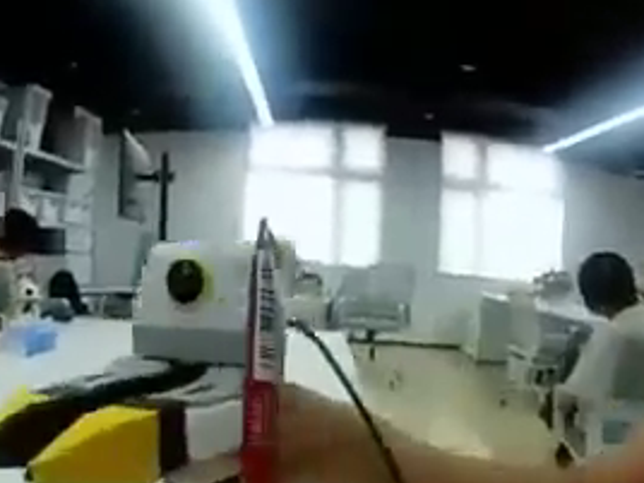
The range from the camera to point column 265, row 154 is 5.38 meters.
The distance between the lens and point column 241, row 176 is 5.28 meters.
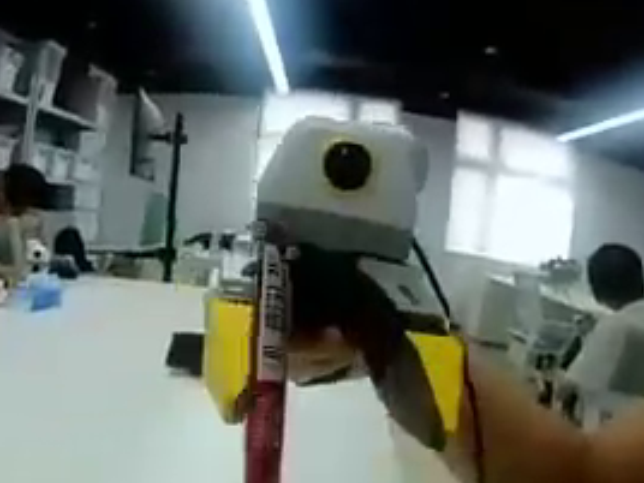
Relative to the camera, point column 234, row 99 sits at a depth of 5.20 meters.
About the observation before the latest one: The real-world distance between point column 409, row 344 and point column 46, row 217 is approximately 3.77 meters.
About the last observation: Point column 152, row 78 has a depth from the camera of 5.14 meters.
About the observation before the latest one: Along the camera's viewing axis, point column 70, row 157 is 4.38 meters out.
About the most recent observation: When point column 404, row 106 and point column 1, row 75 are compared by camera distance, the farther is point column 404, row 106.
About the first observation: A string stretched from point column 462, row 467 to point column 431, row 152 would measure 5.31 meters.
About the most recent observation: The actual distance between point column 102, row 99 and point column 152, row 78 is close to 0.74 meters.
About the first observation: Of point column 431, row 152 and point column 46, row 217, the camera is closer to point column 46, row 217.
